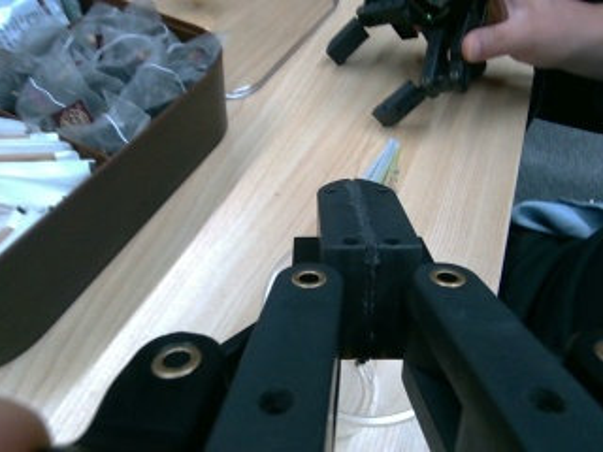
<question>From the camera, how far is the spot at pixel 127,25? Report lengths in cm.</question>
<answer>Approximately 28.7 centimeters</answer>
<question>What's the camera depth reading for the spot at pixel 496,285? Report lengths in cm.</question>
<answer>Approximately 26.0 centimeters</answer>
<question>Using depth, how far is the spot at pixel 496,285 from the spot at pixel 432,106? Report lengths in cm.</question>
<answer>Approximately 18.4 centimeters</answer>
<question>Can you tell how far the spot at pixel 432,206 is from the camera? Report lengths in cm.</question>
<answer>Approximately 29.7 centimeters</answer>
<question>What distance separates the spot at pixel 432,206 from the spot at pixel 543,215? Report lengths in cm.</question>
<answer>Approximately 13.8 centimeters</answer>
<question>Estimate the distance from the camera to the spot at pixel 553,161. Report lengths in cm.</question>
<answer>Approximately 132.2 centimeters</answer>
<question>Depth estimate for the spot at pixel 543,215, please. Report lengths in cm.</question>
<answer>Approximately 35.8 centimeters</answer>
<question>Based on this photo, what's the distance between the spot at pixel 127,25 and the spot at pixel 129,238? Report lengths in cm.</question>
<answer>Approximately 14.9 centimeters</answer>
